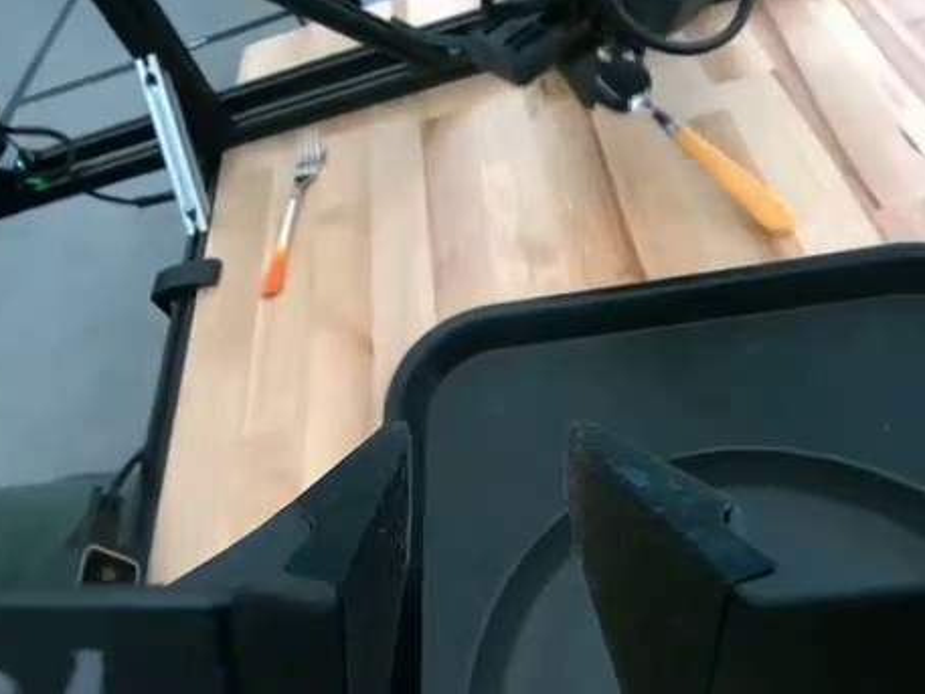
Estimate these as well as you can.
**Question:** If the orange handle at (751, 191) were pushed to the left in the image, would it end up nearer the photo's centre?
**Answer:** yes

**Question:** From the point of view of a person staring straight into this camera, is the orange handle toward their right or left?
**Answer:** left

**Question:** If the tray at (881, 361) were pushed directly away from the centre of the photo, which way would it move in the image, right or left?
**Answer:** right

